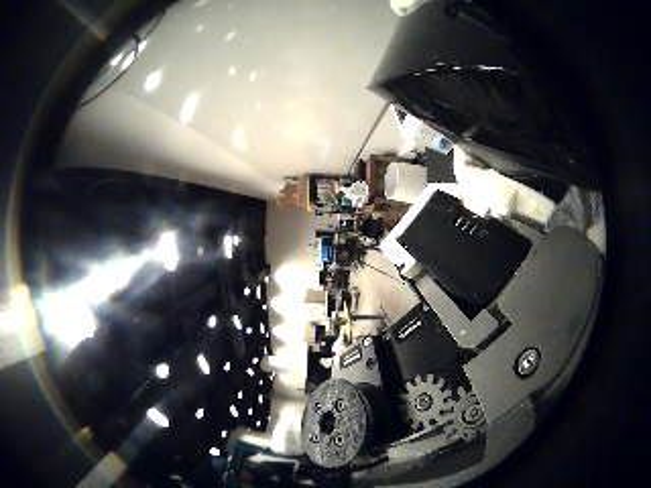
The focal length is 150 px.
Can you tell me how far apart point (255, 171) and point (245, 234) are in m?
3.29

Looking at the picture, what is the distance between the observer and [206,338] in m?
2.85

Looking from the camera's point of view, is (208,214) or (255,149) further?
(208,214)

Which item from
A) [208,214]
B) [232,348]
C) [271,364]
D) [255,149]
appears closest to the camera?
[255,149]

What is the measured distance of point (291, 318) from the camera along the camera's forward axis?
5.71 m

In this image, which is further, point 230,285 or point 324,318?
point 324,318

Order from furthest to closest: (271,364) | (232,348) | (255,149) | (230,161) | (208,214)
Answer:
(271,364) → (232,348) → (208,214) → (230,161) → (255,149)

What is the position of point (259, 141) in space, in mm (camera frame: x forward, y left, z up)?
(1175, 582, 905)

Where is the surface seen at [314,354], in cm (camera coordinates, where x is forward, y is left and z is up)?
(184.4, 13.3, -159.1)

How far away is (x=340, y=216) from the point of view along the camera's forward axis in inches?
215.78

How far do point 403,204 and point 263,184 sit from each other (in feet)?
9.64

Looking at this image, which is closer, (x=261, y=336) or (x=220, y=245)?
(x=220, y=245)

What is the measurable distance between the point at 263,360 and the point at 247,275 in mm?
3978

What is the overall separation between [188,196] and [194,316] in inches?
107.87

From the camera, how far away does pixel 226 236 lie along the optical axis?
3.83 m

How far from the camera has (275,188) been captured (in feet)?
11.81

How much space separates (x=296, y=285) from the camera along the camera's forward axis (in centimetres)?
583.3

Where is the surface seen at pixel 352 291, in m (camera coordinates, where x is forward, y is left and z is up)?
(4.496, -0.883, -1.536)

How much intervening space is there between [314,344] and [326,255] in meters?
3.38

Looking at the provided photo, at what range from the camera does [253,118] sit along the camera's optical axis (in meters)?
0.82

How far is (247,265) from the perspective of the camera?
4.93 meters

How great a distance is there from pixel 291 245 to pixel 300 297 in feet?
6.88

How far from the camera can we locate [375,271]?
3264 millimetres
